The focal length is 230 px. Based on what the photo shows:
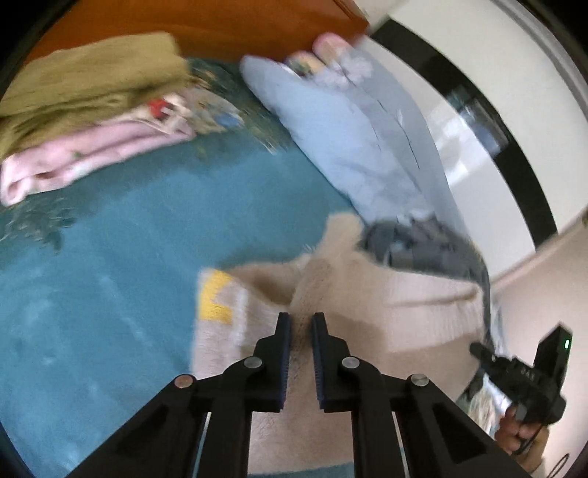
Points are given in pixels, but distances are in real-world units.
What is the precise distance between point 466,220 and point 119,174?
1.72 m

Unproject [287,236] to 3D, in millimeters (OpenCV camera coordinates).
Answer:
(-11, -27, 311)

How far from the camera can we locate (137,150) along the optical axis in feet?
0.73

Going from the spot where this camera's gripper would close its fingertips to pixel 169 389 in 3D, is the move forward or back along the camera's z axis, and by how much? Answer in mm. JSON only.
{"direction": "back", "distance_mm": 72}

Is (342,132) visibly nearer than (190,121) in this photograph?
No

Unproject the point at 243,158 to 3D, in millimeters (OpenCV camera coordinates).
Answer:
(-86, -161, 340)

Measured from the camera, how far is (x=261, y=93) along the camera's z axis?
1.482 feet

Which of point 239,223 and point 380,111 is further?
point 380,111

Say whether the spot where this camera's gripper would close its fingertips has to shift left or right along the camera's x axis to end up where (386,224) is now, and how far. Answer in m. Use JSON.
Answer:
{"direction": "right", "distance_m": 0.149}

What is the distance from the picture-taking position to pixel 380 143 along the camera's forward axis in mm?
459

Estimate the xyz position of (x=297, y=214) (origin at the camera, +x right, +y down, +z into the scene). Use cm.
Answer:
(0.3, -6.4, 34.6)

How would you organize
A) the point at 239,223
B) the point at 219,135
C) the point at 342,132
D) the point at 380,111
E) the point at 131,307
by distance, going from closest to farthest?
the point at 131,307, the point at 239,223, the point at 219,135, the point at 342,132, the point at 380,111

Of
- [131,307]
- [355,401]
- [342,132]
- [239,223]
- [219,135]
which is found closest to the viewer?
[355,401]

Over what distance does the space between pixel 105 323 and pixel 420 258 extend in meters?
0.42

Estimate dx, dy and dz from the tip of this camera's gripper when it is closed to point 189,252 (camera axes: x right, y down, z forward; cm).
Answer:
(-11.0, -3.9, 8.7)

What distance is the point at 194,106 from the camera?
0.34 metres

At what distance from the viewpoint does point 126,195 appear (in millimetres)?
196

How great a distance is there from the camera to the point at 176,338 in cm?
17.1

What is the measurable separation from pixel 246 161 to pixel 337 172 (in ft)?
0.65

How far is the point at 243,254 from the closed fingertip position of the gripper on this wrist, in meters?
0.14

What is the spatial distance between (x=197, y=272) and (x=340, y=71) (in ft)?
2.87

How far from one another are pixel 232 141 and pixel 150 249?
9.83 inches

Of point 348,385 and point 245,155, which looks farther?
point 245,155

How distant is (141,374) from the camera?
13.6 centimetres

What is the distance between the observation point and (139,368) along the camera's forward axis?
138mm

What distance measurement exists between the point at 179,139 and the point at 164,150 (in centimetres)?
3.8

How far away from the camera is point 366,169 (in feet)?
1.47
